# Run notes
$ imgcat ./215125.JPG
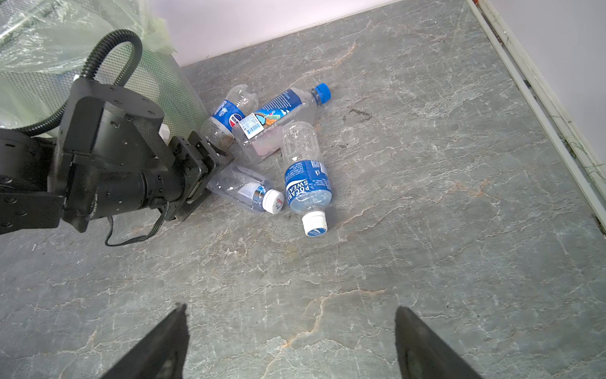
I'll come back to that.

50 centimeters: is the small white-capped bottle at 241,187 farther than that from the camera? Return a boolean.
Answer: False
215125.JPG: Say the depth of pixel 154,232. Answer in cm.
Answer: 38.5
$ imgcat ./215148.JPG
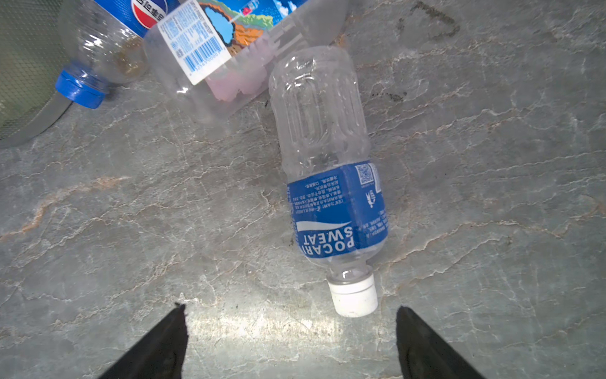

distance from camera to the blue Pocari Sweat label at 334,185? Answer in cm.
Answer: 14.1
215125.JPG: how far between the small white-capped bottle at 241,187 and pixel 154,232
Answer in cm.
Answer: 16.7
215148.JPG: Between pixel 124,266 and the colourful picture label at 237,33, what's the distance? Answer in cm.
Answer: 21.1
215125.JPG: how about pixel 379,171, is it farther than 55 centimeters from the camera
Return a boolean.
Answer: False
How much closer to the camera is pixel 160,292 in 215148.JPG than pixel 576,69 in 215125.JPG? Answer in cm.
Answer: 14.2
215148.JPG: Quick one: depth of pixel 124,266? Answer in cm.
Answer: 21.4
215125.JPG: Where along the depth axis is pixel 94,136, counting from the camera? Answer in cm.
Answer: 19.8
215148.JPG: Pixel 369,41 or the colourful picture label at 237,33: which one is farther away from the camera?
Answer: pixel 369,41
